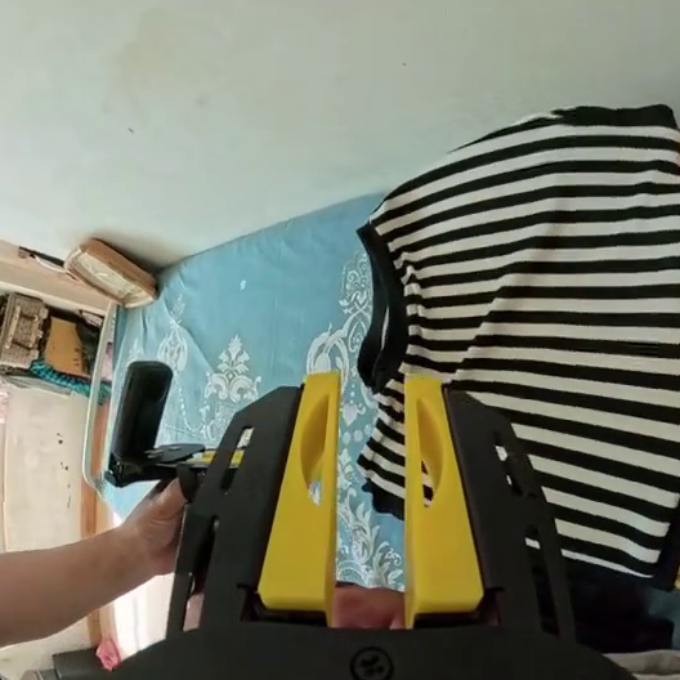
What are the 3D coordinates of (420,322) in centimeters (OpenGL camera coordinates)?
(8.6, 2.0, -38.1)

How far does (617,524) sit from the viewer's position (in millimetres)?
200

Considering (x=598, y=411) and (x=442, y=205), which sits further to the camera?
(x=442, y=205)

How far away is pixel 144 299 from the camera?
5.226 feet

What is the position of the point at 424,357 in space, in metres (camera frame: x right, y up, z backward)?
(0.089, -0.017, -0.373)

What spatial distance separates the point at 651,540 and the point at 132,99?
3.312 feet

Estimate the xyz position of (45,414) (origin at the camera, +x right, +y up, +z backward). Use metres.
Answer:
(-2.683, -0.568, -2.607)

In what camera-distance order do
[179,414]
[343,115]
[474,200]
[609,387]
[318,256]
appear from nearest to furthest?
1. [609,387]
2. [474,200]
3. [343,115]
4. [318,256]
5. [179,414]

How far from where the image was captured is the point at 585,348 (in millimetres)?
252

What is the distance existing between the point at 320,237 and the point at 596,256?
72.9 cm

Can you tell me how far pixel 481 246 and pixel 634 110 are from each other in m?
0.205

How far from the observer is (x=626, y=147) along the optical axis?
0.743ft

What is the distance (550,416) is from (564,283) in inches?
4.53

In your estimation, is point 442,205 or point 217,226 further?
point 217,226

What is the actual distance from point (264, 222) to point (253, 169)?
257 mm

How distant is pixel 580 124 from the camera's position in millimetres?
249

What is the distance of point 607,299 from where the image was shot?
24.3 centimetres

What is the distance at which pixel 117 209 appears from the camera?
106.7 cm

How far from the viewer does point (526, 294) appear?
0.981 ft

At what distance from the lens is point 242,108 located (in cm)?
61.7

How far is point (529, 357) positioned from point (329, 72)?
21.23 inches

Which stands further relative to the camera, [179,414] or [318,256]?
[179,414]

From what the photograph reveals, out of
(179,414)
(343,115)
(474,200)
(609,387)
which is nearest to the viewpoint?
(609,387)
